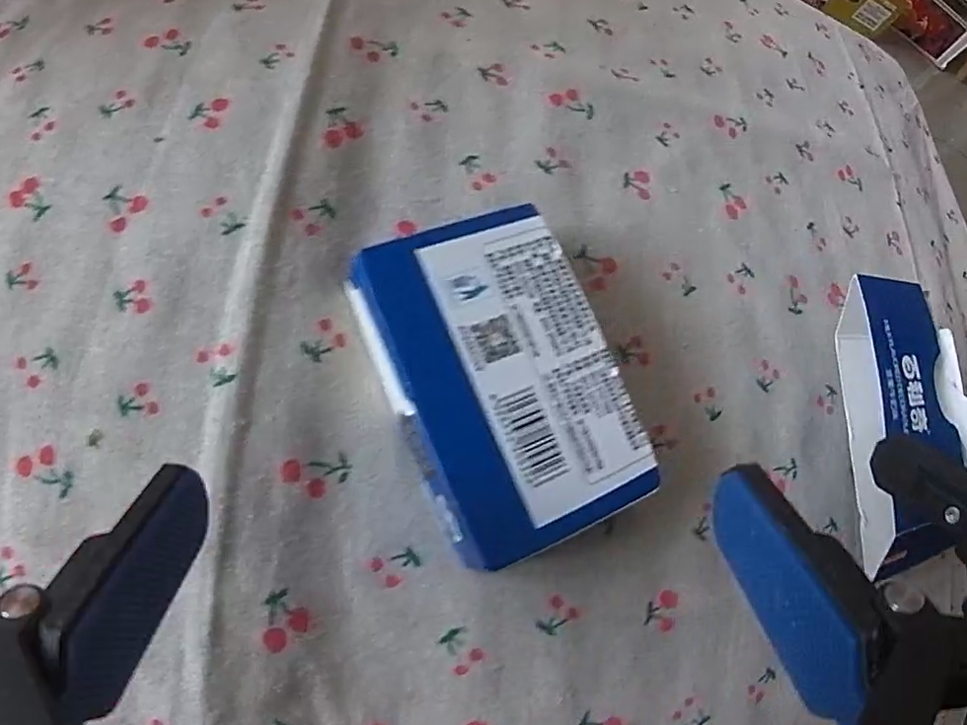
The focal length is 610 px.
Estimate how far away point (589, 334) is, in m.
0.165
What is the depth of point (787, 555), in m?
0.078
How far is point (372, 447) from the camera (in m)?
0.163
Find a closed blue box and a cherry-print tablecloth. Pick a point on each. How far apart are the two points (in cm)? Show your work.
Closed blue box: at (504, 381), depth ≈ 15.5 cm
Cherry-print tablecloth: at (88, 232), depth ≈ 16.0 cm
Gap across the image ≈ 13.1 cm
Depth gap = 16.0 − 15.5 = 0.5 cm
Straight-line distance = √(gap across the image² + depth gap²) = √(13.1² + 0.5²) = 13.1 cm
